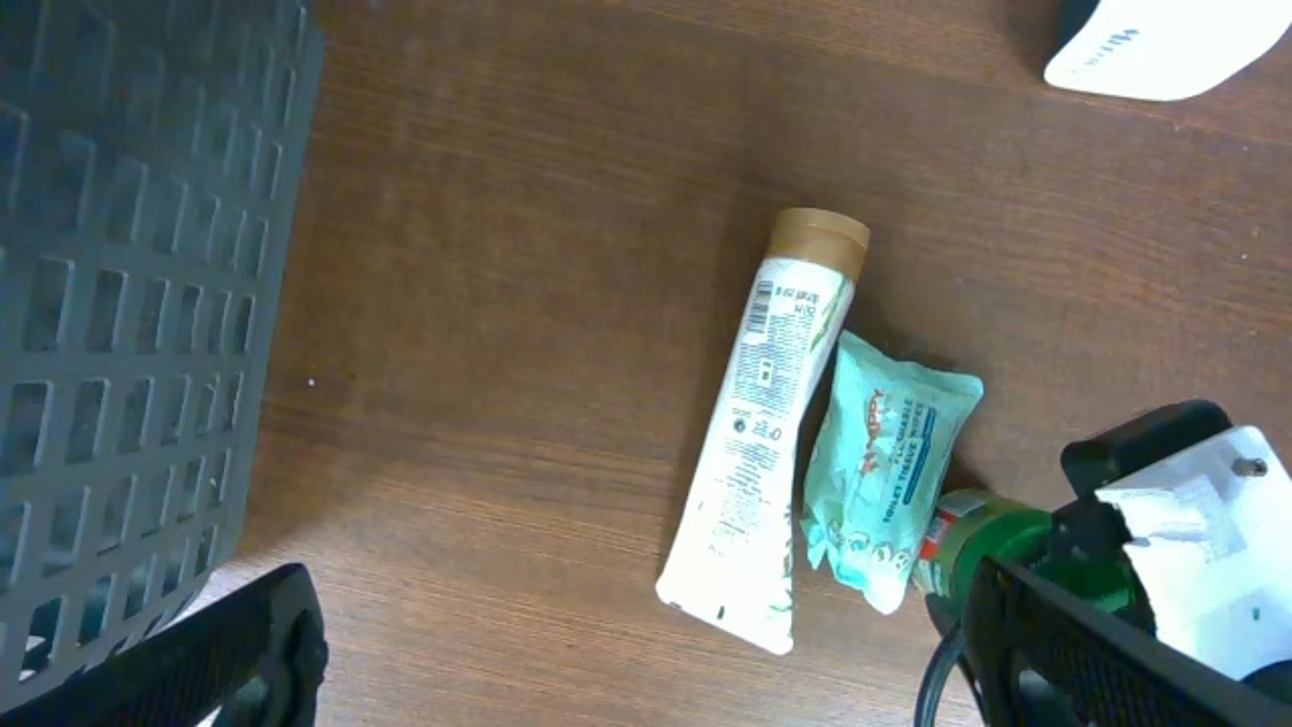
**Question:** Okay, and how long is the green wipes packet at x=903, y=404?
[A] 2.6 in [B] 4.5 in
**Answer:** [B] 4.5 in

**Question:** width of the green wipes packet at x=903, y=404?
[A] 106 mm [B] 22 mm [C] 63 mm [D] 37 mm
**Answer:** [C] 63 mm

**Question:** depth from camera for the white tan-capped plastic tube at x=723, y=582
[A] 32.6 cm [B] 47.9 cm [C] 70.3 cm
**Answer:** [A] 32.6 cm

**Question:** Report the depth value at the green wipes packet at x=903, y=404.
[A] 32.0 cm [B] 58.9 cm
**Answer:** [A] 32.0 cm

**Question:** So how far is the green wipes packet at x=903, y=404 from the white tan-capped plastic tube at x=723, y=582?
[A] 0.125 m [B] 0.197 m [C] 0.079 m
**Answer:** [A] 0.125 m

